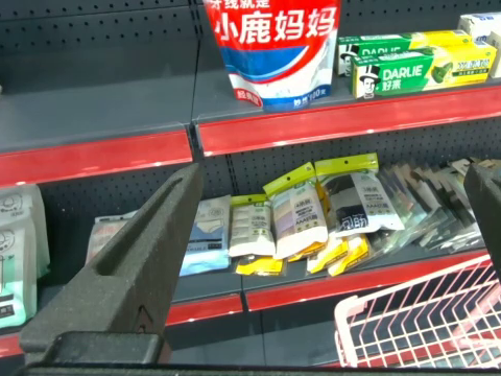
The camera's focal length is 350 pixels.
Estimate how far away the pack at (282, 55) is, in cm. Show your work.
Physical size: about 13.1 cm
Edge pixels: (221, 55), (334, 55)
Size in the image = 334 - 221 = 113 px
Distance = focal length * physical size / size in the image = 350 * 13.1 / 113 = 40.6 cm
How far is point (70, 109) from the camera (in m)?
0.457
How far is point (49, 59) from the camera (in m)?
0.582
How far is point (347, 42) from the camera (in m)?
0.473
